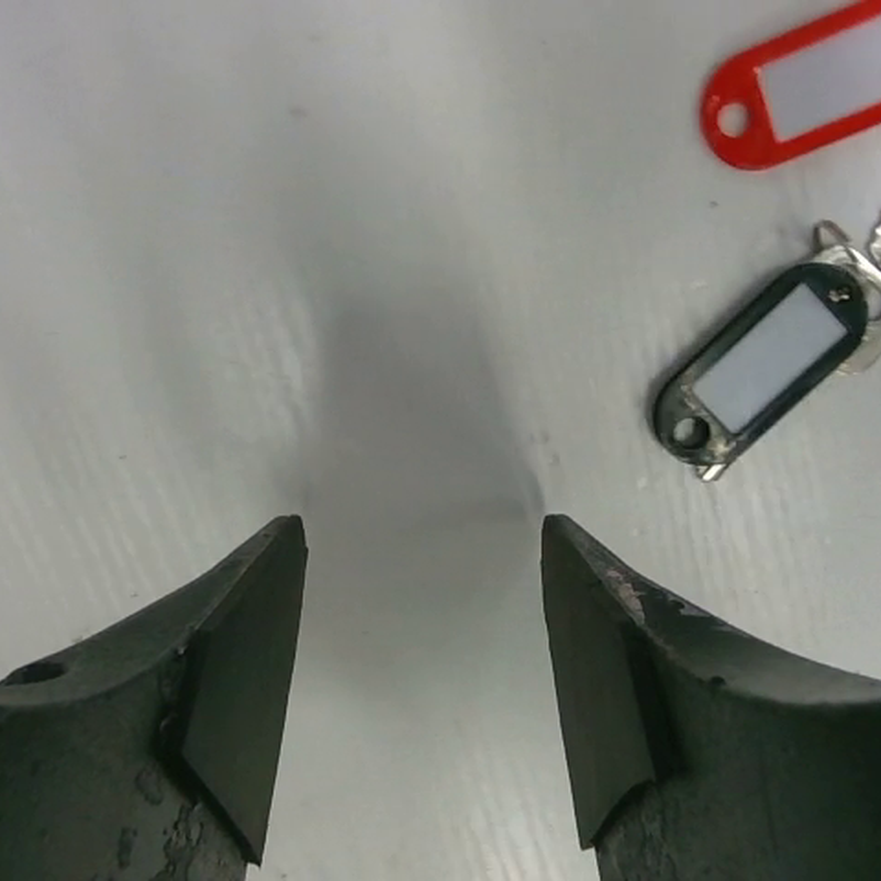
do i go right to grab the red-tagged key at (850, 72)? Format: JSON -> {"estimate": true}
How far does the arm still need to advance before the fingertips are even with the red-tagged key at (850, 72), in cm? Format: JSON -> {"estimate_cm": 5.4}
